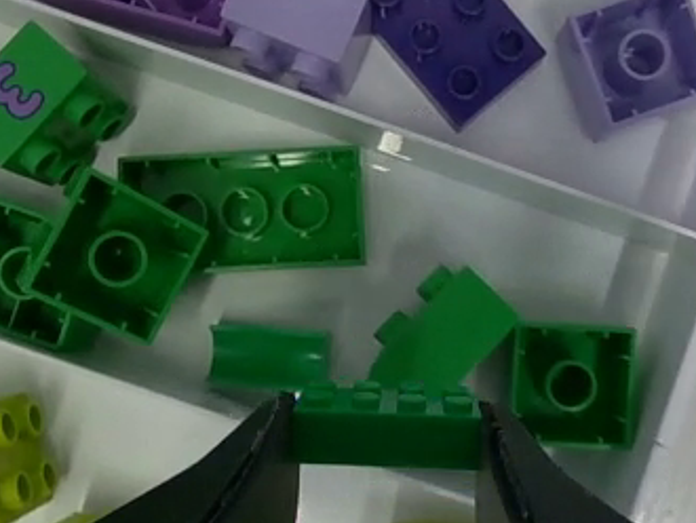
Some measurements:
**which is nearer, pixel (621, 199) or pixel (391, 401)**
pixel (391, 401)

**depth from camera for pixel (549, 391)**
approx. 20.7 cm

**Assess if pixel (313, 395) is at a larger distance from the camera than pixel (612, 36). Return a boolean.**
false

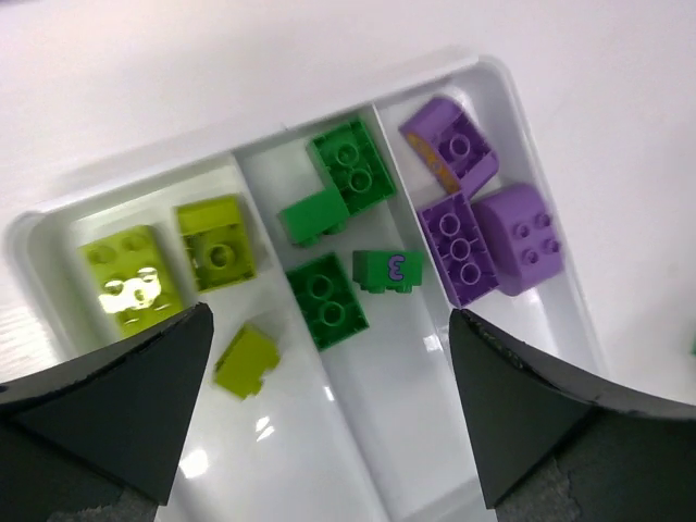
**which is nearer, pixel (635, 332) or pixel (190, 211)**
pixel (190, 211)

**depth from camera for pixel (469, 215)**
approx. 25.2 cm

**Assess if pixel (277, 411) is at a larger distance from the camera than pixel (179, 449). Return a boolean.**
true

